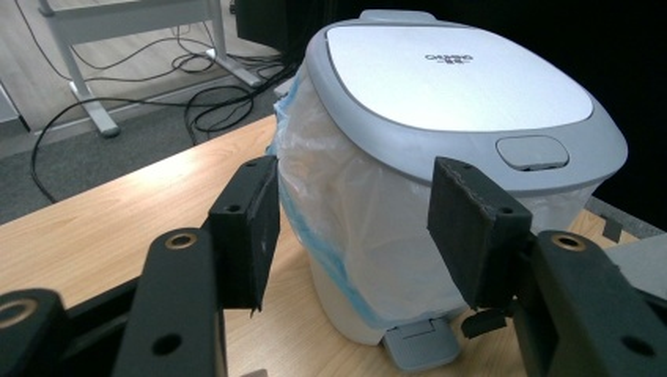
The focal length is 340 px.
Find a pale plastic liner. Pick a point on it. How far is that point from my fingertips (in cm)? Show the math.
Where the fingertips would meet: at (348, 173), depth ≈ 10.8 cm
Pale plastic liner: at (354, 204), depth ≈ 19.7 cm
Ahead = object depth - fingertip depth = 19.7 - 10.8 = 8.9 cm
Right of the fingertips ≈ 0.7 cm
Down from the fingertips ≈ 1.4 cm
Total distance = √(ahead² + right² + down²) = √(8.9² + 0.7² + 1.4²) = 9.0 cm
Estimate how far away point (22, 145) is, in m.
1.384
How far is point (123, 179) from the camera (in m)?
0.469
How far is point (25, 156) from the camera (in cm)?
134.5
